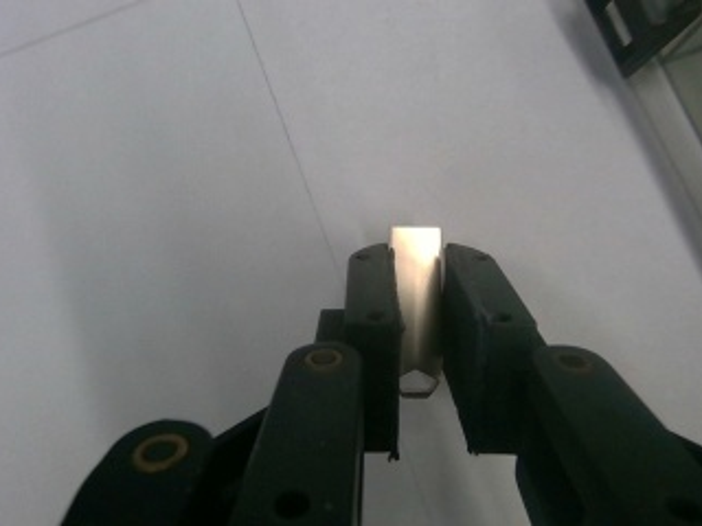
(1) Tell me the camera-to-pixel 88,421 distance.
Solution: approx. 0.128 meters
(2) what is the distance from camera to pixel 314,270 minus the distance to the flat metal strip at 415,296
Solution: approx. 0.033 meters
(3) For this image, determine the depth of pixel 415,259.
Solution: approx. 0.094 meters
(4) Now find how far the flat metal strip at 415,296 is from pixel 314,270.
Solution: approx. 0.040 meters
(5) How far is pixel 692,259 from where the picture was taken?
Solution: approx. 0.115 meters
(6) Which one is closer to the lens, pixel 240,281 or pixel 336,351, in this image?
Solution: pixel 336,351
